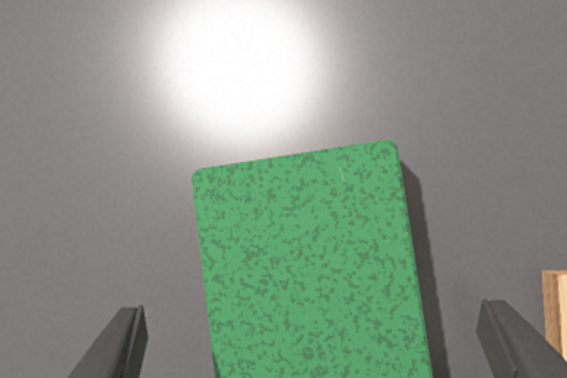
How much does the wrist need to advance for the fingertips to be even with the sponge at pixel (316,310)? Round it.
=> Roughly 2 cm ahead of the tips.
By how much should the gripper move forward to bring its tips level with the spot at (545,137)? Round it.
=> The spot at (545,137): 6 cm.
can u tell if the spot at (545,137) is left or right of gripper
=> Right, as far as I can tell.
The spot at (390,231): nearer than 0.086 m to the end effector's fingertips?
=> yes
